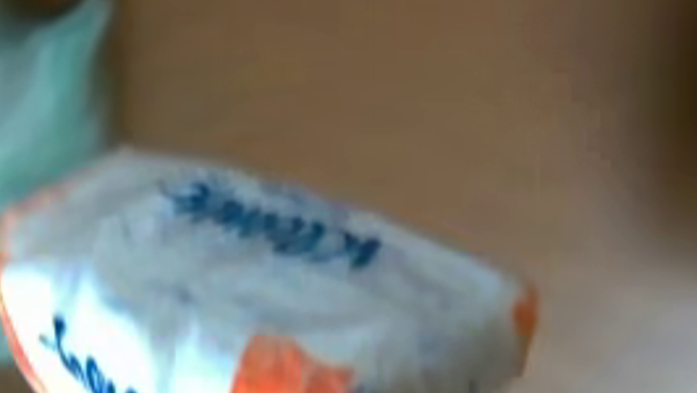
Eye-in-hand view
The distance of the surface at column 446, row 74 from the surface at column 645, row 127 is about 4cm.
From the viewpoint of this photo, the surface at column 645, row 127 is 14cm away.
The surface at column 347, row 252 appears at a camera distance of 8cm.
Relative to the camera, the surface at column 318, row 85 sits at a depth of 19cm.
